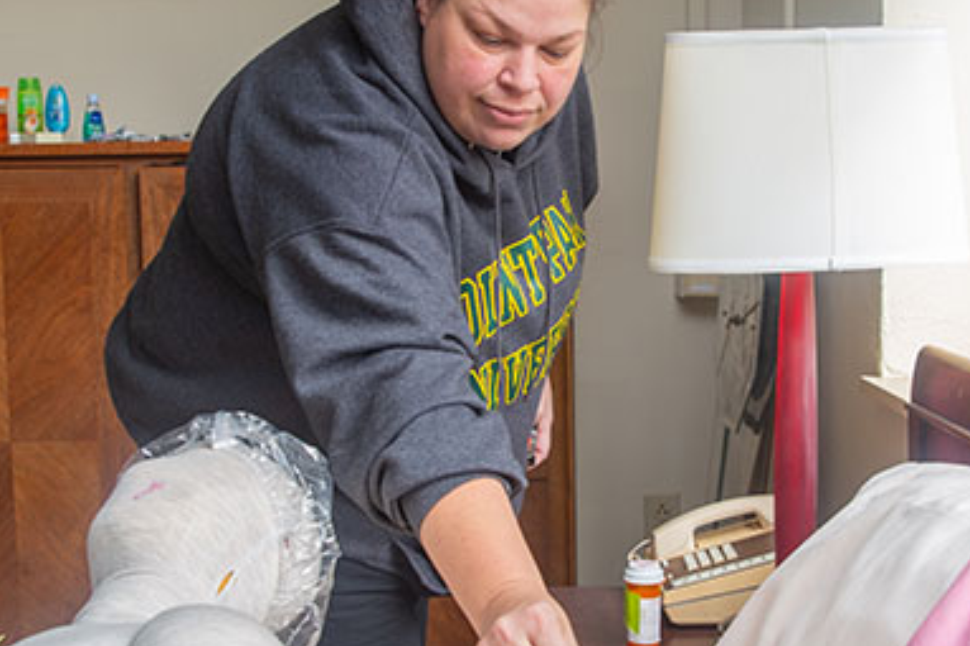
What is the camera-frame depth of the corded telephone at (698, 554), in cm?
195.8
